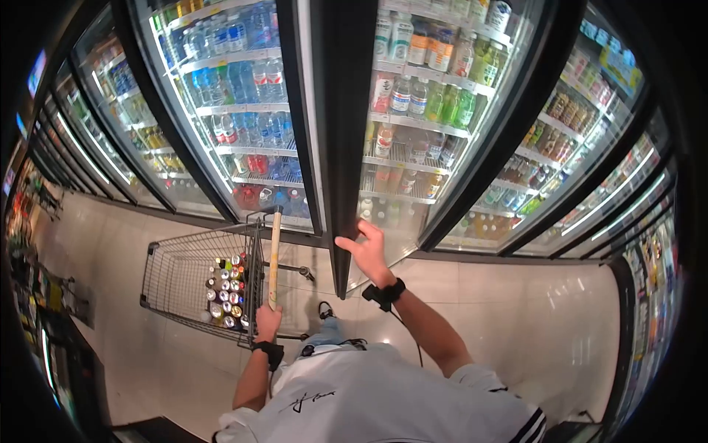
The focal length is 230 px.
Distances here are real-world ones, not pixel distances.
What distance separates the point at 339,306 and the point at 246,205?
91.6 cm

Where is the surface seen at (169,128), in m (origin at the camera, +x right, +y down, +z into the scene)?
(-0.751, -0.364, 0.688)

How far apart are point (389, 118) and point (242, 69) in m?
0.61

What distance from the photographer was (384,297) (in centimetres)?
44.8

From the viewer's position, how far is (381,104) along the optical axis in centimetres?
78.1

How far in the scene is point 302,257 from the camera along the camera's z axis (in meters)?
1.62

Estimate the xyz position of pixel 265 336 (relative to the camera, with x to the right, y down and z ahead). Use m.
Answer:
(-0.220, 0.328, 0.516)

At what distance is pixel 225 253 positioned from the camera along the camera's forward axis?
1033 millimetres

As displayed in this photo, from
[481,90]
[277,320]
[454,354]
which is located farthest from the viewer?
[481,90]

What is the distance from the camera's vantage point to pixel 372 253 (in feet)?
1.36

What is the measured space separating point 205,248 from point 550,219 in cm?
191.2

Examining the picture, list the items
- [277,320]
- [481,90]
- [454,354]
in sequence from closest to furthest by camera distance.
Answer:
[454,354]
[277,320]
[481,90]

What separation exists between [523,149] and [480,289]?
115.7 centimetres

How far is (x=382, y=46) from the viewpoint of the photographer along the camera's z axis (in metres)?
0.57

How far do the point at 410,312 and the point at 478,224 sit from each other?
1191mm

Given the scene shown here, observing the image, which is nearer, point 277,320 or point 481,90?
point 277,320

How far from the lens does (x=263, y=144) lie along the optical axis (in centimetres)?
104.5

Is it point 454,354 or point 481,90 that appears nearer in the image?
point 454,354

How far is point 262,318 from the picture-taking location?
0.56 meters

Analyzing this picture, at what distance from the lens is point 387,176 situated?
114.9cm

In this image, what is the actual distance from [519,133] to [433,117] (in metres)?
0.35

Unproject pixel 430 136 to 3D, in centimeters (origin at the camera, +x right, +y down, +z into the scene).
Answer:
(38.1, -35.5, 94.1)
